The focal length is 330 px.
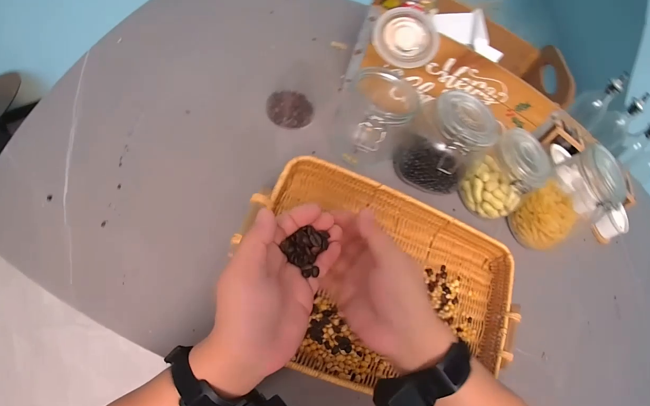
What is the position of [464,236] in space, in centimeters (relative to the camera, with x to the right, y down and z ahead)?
(19.8, 4.3, 42.8)

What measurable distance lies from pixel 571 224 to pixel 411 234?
0.995ft

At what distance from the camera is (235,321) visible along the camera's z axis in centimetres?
20.4

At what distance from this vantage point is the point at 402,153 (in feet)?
1.571

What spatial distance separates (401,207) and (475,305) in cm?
17.9

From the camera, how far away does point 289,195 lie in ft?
1.420

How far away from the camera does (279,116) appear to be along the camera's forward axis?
0.484 meters

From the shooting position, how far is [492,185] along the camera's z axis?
0.453 m

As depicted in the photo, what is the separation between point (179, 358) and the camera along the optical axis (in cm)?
20.6

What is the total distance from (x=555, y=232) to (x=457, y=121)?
24.3 cm

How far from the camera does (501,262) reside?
0.436 metres

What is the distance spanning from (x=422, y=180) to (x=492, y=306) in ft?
0.703

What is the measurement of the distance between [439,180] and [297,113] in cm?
23.8

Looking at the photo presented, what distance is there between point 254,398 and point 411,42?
1.551 feet

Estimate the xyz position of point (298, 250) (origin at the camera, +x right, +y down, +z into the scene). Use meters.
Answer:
(-0.022, 0.039, 0.268)

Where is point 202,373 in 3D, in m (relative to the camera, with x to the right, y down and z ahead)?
(-0.090, 0.121, 0.200)

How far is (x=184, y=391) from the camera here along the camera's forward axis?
19.1cm

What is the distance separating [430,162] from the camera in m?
0.469
